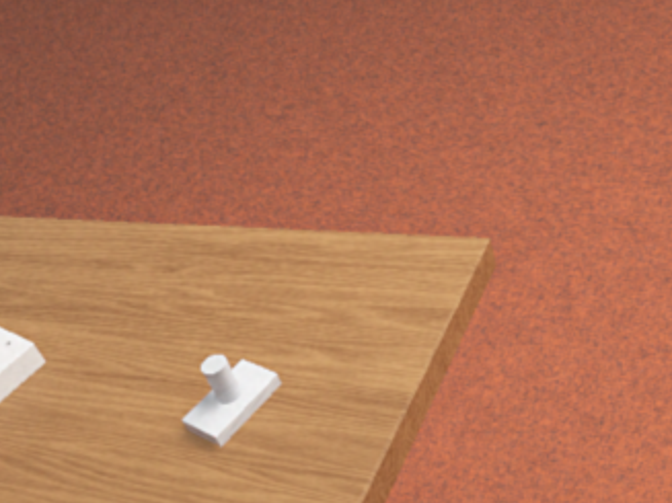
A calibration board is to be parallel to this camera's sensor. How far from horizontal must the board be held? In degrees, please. 55 degrees.
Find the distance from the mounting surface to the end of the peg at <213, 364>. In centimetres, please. 3.0 centimeters.
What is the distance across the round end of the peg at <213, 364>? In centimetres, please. 1.7 centimeters.
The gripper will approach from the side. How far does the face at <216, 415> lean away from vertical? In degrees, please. 89 degrees.
